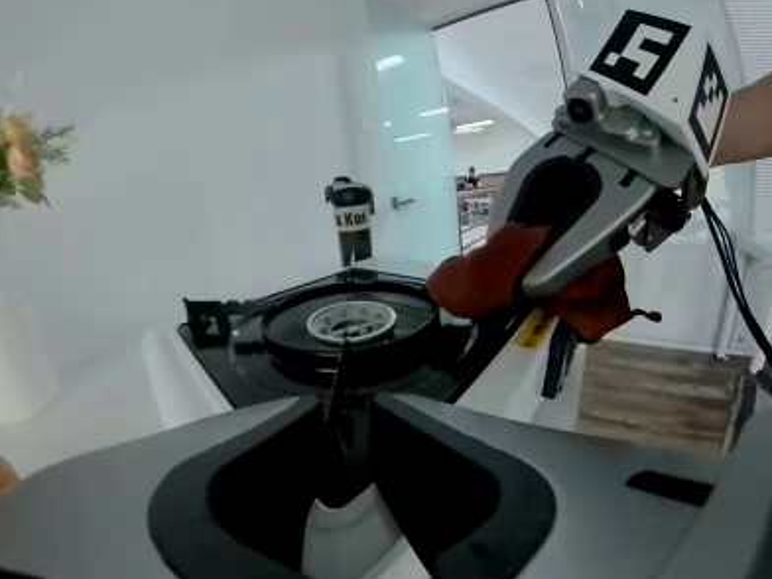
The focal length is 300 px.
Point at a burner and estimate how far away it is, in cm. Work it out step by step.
Location: (343, 323)
Edges: (307, 328), (397, 315)
Size in pixels = sqrt((397 - 307)^2 + (328 - 315)^2) = 91 px
Real size ≈ 6.5 cm
Depth = focal length * real size / size in pixels = 300 * 6.5 / 91 = 21.4 cm
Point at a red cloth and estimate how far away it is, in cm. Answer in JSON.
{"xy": [471, 284], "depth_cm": 17.4}
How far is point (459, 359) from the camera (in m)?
0.15
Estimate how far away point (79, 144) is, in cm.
69.0
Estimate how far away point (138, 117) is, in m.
0.80
